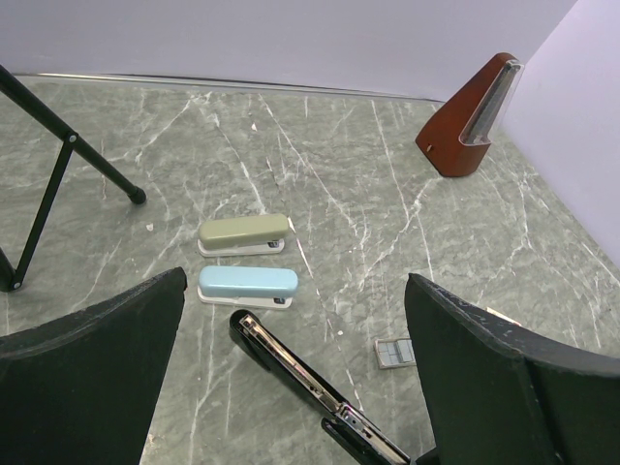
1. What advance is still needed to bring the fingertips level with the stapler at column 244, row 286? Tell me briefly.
129 mm along the approach axis.
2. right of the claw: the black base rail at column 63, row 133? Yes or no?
No.
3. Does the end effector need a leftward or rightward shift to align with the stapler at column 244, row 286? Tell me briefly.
Left, as far as I can tell.
